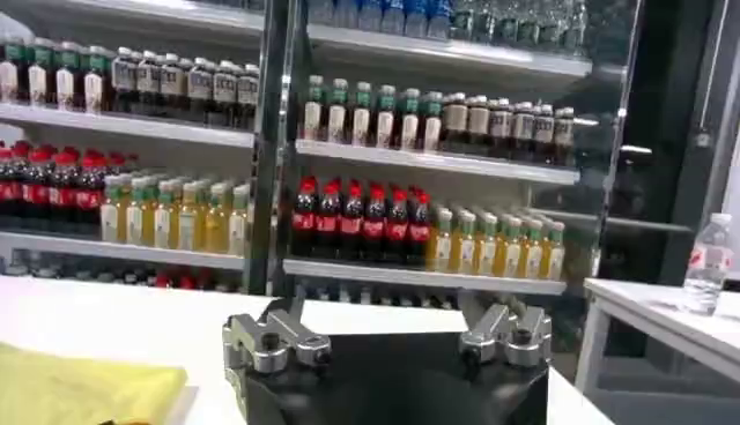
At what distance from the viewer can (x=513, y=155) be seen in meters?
1.222

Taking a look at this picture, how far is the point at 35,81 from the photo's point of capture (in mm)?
1071

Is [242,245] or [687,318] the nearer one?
[687,318]

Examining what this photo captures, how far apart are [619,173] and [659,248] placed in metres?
0.462

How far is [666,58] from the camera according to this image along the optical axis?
1.921 m

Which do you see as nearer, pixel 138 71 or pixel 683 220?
pixel 138 71

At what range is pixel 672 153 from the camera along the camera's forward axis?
1.973 metres

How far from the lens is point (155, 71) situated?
1.097 m

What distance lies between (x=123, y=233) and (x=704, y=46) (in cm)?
268.8

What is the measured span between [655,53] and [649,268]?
111.0 centimetres

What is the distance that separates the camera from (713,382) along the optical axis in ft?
6.883

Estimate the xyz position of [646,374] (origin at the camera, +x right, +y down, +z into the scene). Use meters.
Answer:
(1.523, 0.865, 2.117)

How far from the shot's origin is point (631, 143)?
1.968 m

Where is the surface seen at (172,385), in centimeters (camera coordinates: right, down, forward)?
(-18.7, 15.3, 35.2)

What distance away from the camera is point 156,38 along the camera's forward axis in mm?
1305

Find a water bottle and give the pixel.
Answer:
(707, 265)

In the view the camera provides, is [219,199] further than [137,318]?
Yes

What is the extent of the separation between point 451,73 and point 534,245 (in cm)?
63.4
